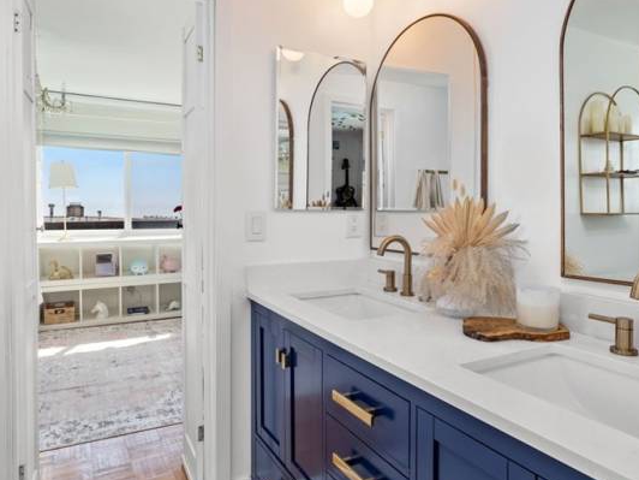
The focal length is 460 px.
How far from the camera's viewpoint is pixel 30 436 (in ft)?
5.91

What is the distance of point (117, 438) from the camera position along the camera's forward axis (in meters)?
2.55

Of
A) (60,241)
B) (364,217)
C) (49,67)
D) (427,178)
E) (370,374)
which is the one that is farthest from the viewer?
(60,241)

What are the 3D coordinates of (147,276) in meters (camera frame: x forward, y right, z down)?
(5.10, -1.90, 0.39)

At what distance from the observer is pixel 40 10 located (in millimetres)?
2684

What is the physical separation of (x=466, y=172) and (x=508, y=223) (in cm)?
25

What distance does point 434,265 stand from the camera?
1.47 m

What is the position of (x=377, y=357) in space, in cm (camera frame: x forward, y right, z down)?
(109, 14, 27)

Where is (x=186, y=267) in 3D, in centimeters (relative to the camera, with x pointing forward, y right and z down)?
(220, -63, 13)

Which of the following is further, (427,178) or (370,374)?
(427,178)

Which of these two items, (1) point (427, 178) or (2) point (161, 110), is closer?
(1) point (427, 178)

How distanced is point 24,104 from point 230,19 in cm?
82

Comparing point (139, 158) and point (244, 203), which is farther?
point (139, 158)

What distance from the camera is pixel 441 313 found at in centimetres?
151

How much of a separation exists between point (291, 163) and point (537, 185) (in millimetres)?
997

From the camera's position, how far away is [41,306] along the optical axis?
4.72 m

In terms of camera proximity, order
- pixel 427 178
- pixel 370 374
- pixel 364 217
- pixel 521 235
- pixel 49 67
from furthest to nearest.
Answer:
pixel 49 67 > pixel 364 217 > pixel 427 178 > pixel 521 235 > pixel 370 374

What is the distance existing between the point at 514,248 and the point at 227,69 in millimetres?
1268

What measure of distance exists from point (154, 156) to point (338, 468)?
488cm

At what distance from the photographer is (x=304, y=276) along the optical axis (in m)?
2.02

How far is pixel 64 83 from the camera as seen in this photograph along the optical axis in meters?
4.34

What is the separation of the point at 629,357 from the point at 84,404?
2.97 meters

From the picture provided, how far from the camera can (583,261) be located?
4.26ft
